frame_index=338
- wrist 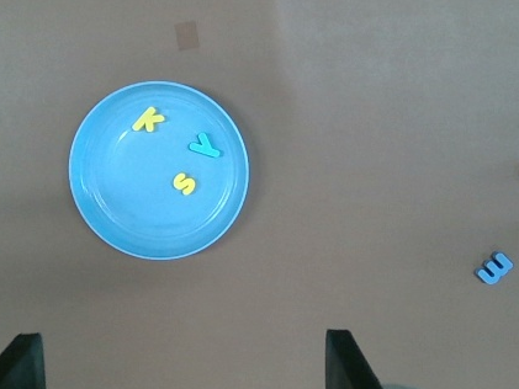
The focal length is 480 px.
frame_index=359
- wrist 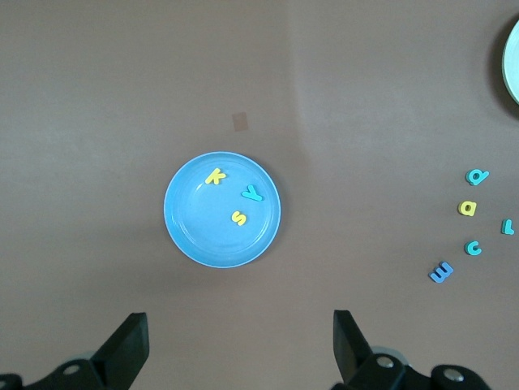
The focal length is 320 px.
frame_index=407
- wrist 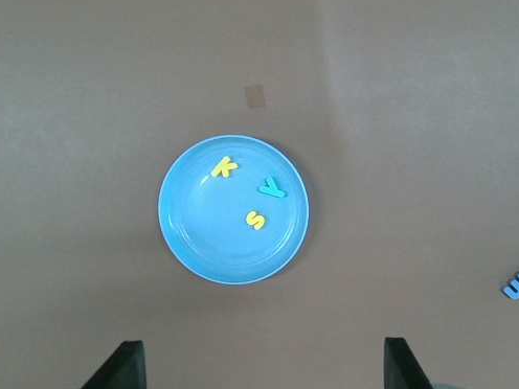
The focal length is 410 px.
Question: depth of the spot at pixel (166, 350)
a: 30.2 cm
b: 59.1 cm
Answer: b

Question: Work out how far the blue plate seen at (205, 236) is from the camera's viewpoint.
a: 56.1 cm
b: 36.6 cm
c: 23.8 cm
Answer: a

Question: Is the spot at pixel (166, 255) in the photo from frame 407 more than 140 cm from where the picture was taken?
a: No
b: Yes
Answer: a

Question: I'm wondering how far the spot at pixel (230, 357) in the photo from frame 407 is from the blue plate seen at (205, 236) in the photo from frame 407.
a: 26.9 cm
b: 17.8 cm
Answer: b

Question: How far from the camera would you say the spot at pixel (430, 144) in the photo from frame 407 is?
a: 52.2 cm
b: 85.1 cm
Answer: a

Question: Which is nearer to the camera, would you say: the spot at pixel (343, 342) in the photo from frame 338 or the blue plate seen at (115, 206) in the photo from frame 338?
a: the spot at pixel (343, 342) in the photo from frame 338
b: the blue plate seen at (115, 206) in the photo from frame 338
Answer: a

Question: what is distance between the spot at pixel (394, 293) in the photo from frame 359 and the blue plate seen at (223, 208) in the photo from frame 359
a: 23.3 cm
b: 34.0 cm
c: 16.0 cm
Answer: b

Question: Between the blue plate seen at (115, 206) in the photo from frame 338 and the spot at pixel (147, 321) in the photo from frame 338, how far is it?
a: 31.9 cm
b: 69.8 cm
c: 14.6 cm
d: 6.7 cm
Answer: c

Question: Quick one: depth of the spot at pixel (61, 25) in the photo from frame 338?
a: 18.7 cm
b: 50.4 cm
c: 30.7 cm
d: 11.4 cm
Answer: b

